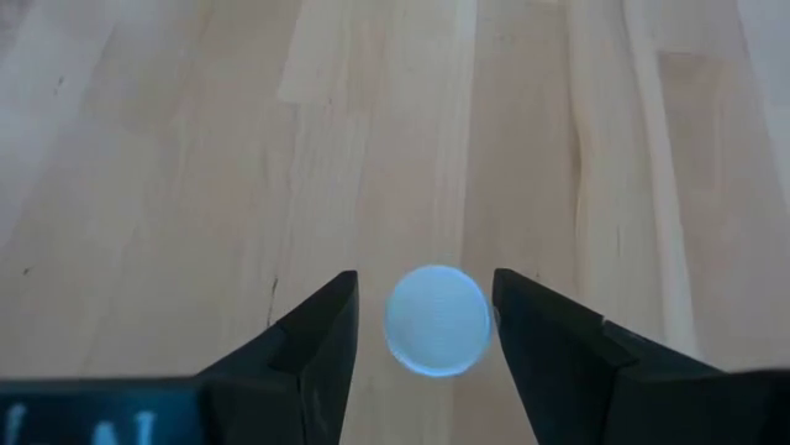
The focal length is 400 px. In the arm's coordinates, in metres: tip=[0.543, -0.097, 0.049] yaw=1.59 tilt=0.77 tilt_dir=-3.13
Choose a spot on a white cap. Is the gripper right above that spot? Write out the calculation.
White cap: at (437, 315)
Where the gripper would land: (431, 286)
Gap right in the picture: about 0.001 m
Gap up in the picture: about -0.009 m
Picture right, in the arm's axes = (cos(yaw), sin(yaw)) = (cos(1.59), sin(1.59)) = (-0.019, 1.000)
Picture up, in the arm's axes = (-sin(yaw), cos(yaw)) = (-1.000, -0.019)
Move = gap right * picture right + gap up * picture up = 0.001 * (-0.019, 1.000) + (-0.009) * (-1.000, -0.019) = (0.009, 0.001) m
Target = tip + move = (0.543, -0.097) + (0.009, 0.001) = (0.552, -0.096) m
Distance to move = sqrt(0.009^2 + 0.001^2) = 0.009 m
Lined up (within 0.02 m)? 0.009 < 0.02, so yes
